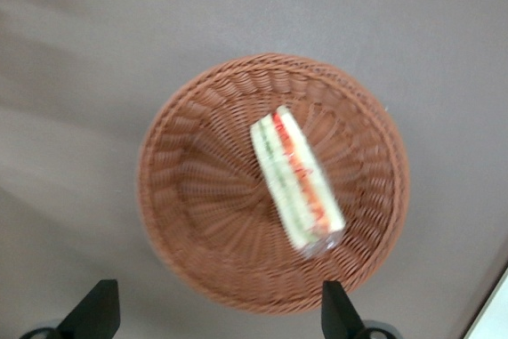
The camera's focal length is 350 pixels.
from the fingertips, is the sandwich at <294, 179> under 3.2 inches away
no
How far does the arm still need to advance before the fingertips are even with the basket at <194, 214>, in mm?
Approx. 263 millimetres.
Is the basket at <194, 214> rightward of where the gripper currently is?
no
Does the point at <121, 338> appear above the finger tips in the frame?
No.
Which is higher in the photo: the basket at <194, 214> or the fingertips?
The basket at <194, 214>.
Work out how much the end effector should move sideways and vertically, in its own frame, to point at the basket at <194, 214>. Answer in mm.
Left by 54 millimetres and down by 42 millimetres.
